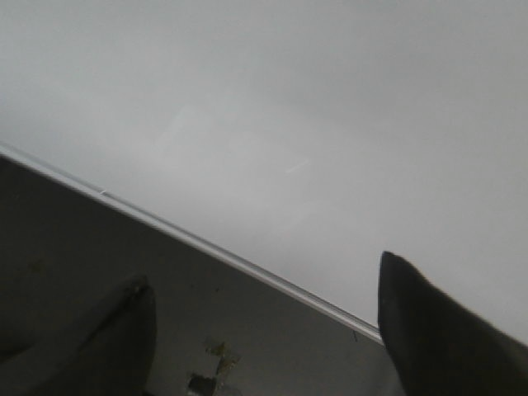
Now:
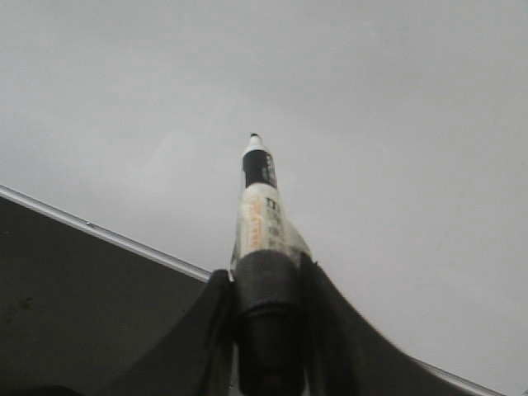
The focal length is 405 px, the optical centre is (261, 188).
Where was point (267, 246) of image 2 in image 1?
moved
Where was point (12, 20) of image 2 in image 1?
out of view
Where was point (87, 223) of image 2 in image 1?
[102, 193]
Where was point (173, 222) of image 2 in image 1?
[191, 198]
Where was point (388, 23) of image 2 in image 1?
out of view
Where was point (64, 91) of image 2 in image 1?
[86, 50]
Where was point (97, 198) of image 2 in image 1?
[114, 167]
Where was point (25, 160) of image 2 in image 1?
[41, 122]
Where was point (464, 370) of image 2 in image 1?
hidden
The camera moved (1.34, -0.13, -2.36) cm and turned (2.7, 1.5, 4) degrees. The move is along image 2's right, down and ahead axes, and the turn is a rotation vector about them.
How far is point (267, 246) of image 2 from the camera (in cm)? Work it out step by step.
Same point in image 1: it moved, so can't triangulate
Depth by eye ~ 11.9 cm
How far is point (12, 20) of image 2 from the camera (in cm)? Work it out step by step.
Same point in image 1: out of view, so can't triangulate
Depth by eye ~ 37.7 cm
